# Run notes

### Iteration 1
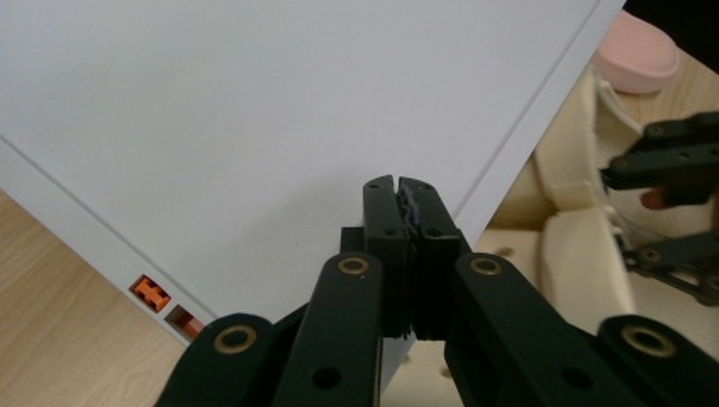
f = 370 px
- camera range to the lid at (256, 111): 137 millimeters
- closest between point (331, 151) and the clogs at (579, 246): point (331, 151)

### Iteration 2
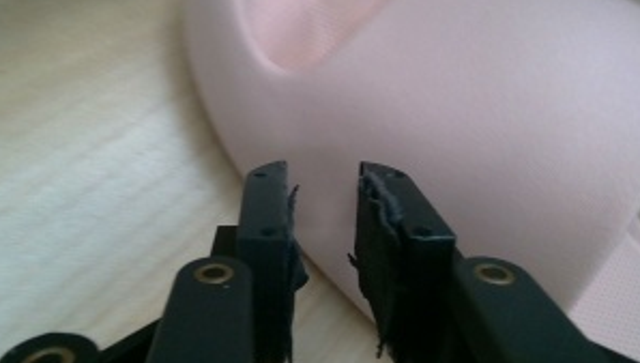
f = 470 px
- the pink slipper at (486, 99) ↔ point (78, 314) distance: 114 millimeters
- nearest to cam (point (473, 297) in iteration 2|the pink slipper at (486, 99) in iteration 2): point (473, 297) in iteration 2
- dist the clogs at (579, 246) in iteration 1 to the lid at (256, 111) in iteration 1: 155 millimeters
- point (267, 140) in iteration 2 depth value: 125 millimeters
